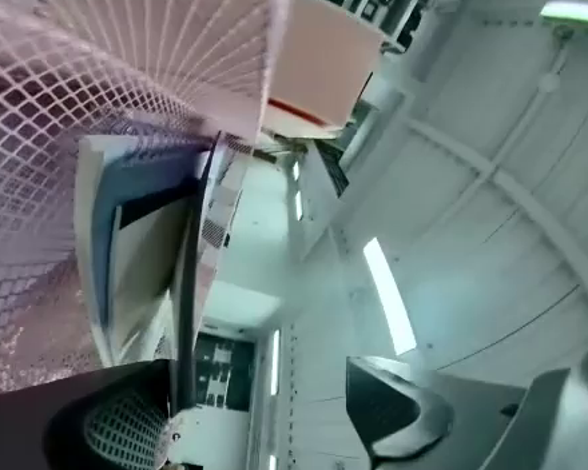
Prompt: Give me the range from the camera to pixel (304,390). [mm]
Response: It's 2739 mm away.

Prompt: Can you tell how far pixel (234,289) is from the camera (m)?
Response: 3.324 m or so.

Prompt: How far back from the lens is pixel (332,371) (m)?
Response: Approximately 2.424 m.

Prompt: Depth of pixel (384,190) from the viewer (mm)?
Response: I'd estimate 2911 mm.

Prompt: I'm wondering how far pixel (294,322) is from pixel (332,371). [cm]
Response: It's about 163.0 cm.

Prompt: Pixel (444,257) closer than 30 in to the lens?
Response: no

